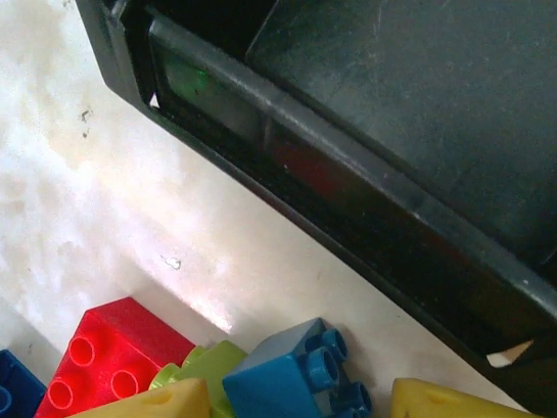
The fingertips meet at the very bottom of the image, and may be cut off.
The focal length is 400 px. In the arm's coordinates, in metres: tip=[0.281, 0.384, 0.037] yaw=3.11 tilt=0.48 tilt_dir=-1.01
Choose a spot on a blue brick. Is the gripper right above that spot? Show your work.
Blue brick: pixel (297, 406)
Where the gripper would land: (300, 398)
Gap right in the picture ≈ 0.000 m
Gap up in the picture ≈ 0.000 m
Picture right, in the arm's axes = (cos(yaw), sin(yaw)) = (cos(3.11), sin(3.11)) = (-1.000, 0.032)
Picture up, in the arm's axes = (-sin(yaw), cos(yaw)) = (-0.032, -1.000)
Move = gap right × picture right + gap up × picture up = 0.000 × (-1.000, 0.032) + 0.000 × (-0.032, -1.000) = (0.000, 0.000) m
Target = tip + move = (0.281, 0.384) + (0.000, 0.000) = (0.281, 0.384) m
Distance to move = √(0.000² + 0.000²) = 0.000 m
Lined up (within 0.02 m)? 0.000 < 0.02, so yes
